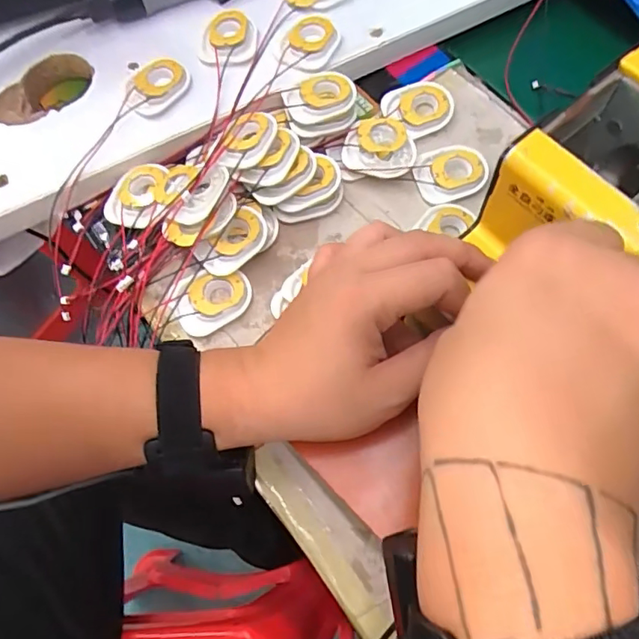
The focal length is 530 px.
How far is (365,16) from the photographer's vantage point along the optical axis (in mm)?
497

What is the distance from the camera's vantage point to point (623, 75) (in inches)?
10.56

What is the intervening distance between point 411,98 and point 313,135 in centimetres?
9.1

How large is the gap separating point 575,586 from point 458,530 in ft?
0.101

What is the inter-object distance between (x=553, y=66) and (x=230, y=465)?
452 millimetres

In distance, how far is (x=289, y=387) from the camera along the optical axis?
0.268 metres

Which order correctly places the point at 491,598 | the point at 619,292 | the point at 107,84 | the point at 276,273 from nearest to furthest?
the point at 491,598 → the point at 619,292 → the point at 276,273 → the point at 107,84

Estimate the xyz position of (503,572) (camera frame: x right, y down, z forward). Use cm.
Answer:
(4.7, 6.4, 13.3)

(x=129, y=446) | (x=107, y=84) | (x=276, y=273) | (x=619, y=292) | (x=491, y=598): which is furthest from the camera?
(x=107, y=84)

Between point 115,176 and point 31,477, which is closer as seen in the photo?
point 31,477

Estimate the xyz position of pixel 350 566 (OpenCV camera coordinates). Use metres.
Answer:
(0.019, 0.150, 0.319)

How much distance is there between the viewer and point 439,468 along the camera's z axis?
15.9 cm

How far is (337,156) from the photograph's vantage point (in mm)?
429

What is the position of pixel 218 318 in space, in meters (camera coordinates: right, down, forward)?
(-0.073, -0.001, 0.382)

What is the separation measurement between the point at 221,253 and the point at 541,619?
31.8cm

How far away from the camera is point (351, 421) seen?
270 mm

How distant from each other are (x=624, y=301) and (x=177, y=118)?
1.226ft

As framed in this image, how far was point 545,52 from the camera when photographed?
0.480 m

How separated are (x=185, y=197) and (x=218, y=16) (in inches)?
7.27

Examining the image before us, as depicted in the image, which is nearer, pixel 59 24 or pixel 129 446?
pixel 129 446

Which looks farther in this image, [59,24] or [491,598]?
[59,24]

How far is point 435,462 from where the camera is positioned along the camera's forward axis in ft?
0.530

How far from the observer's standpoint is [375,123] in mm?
432
